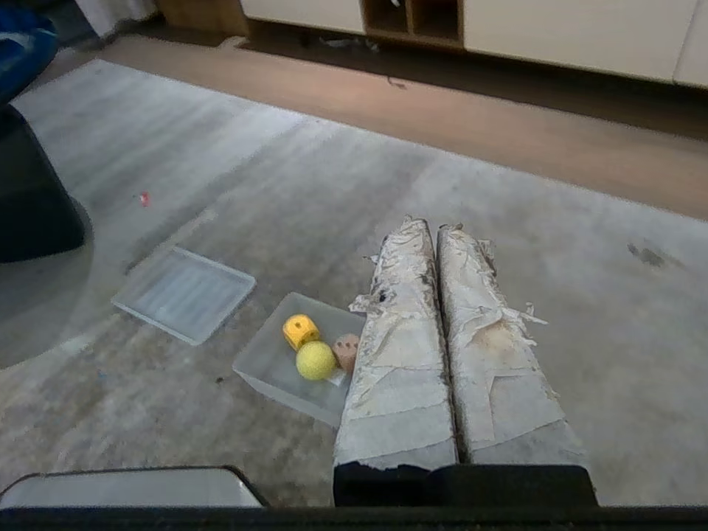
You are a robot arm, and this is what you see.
does the spot at pixel (x=521, y=114) sit closer to the lens than the spot at pixel (x=226, y=439) does
Answer:
No.
Depth to the spot at pixel (x=393, y=156), please. Reply in plain English.
Answer:
I'd say 1.271 meters.
Does the camera see the spot at pixel (x=701, y=226) at a greater distance than the spot at pixel (x=55, y=265)?
Answer:
No.
In this picture, how far from the camera is the spot at pixel (x=160, y=422)? Reply in plain English.
Answer:
That's 0.841 meters.
If you stretched a string from the spot at pixel (x=55, y=265) straight to the spot at pixel (x=226, y=439), how long would it be? Reply in plain English.
Answer:
Just about 0.697 meters.
